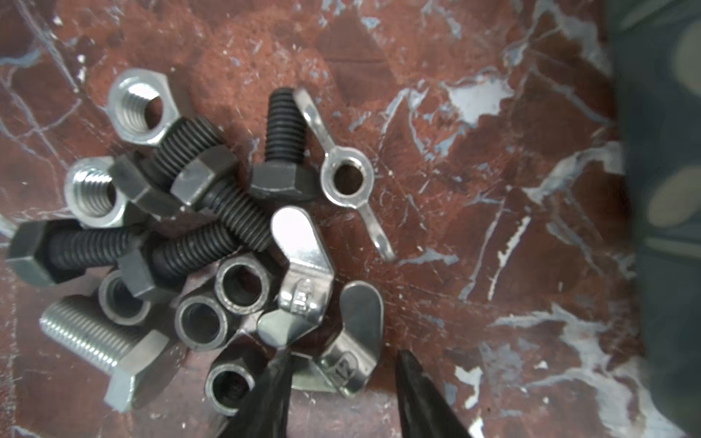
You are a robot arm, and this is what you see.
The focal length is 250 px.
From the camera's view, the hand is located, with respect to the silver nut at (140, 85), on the right.
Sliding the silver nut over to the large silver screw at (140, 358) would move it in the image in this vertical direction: down.
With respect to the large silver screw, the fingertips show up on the right side of the frame.
